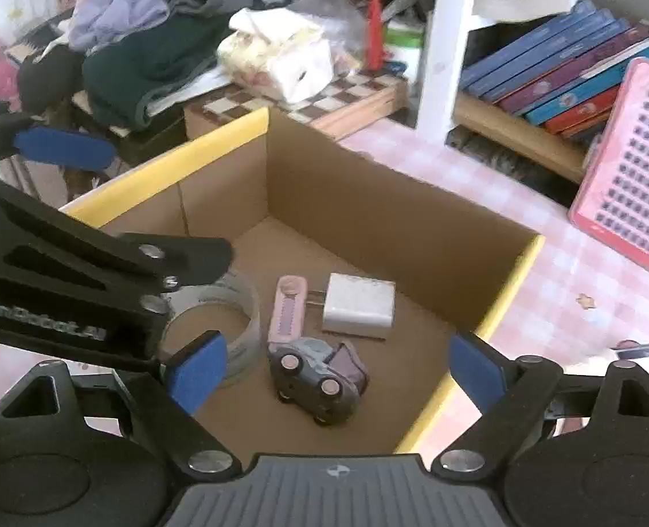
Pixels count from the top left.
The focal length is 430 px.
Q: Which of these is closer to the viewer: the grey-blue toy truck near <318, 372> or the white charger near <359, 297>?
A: grey-blue toy truck
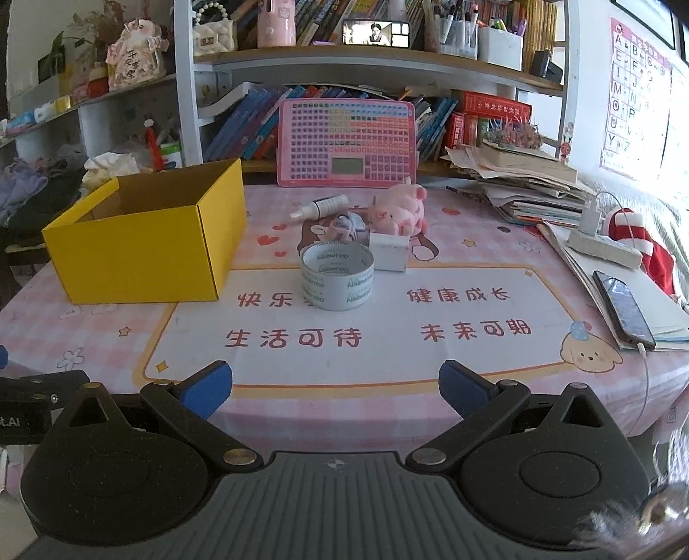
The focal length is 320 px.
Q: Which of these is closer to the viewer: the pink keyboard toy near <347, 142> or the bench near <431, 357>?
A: bench
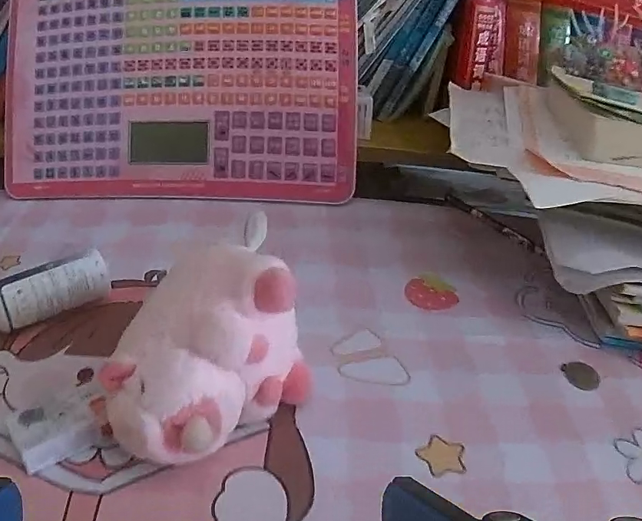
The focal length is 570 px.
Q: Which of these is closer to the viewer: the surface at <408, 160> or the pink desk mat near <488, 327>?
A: pink desk mat near <488, 327>
